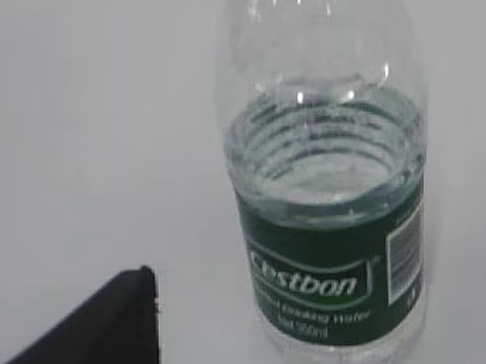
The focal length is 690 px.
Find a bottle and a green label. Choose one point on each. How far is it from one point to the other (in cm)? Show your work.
Bottle: pixel (322, 92), depth ≈ 17.9 cm
Green label: pixel (330, 288), depth ≈ 19.8 cm
Offset in the image plane ≈ 5.4 cm
Depth offset = 19.8 − 17.9 = 1.9 cm
Straight-line distance = √(offset in the image plane² + depth offset²) = √(5.4² + 1.9²) = 5.7 cm
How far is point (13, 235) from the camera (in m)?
0.302
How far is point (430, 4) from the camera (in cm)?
45.2
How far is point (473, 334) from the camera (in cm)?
24.5
